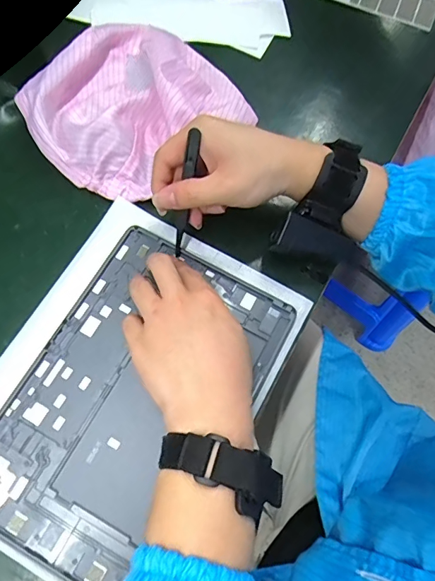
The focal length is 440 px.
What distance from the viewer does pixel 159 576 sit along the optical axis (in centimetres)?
23.1

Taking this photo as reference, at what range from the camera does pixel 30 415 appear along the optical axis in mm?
344

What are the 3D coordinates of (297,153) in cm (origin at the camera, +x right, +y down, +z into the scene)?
(6.2, -10.6, 34.4)

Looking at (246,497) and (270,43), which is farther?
(270,43)

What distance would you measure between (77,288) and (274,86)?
0.987 ft

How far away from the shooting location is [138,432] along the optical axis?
34.5 centimetres

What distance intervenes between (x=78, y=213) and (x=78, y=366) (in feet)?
0.47

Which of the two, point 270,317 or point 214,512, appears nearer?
point 214,512

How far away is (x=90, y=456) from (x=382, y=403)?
34.6 centimetres

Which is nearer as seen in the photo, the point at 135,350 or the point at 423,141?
the point at 135,350

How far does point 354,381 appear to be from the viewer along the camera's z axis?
543mm

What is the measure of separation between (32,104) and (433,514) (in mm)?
441

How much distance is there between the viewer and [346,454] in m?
0.49

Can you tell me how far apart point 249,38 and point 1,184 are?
314 millimetres

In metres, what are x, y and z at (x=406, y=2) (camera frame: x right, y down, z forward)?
(0.229, -0.348, 0.536)

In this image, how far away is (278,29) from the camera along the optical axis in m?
0.51

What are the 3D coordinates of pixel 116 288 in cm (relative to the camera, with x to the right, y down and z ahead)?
(-8.7, -0.2, 38.4)

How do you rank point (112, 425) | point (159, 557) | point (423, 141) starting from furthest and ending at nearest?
point (423, 141), point (112, 425), point (159, 557)

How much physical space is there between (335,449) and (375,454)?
44 mm

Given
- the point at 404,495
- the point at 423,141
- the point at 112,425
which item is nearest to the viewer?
the point at 404,495

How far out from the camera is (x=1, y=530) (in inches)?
12.42

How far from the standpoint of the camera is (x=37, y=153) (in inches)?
16.57

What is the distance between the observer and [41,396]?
350 mm
